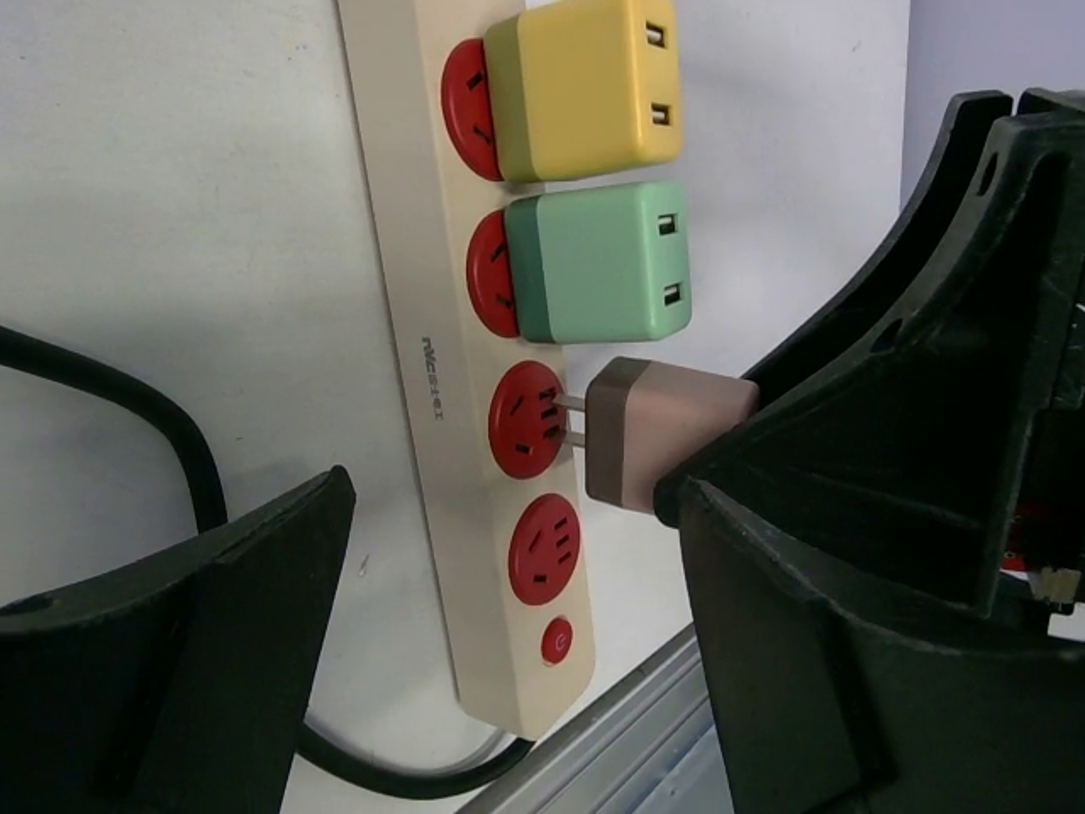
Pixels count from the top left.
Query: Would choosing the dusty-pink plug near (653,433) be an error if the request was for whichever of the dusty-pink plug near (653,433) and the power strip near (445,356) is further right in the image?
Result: no
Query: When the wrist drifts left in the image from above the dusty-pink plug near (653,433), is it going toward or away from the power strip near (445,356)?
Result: toward
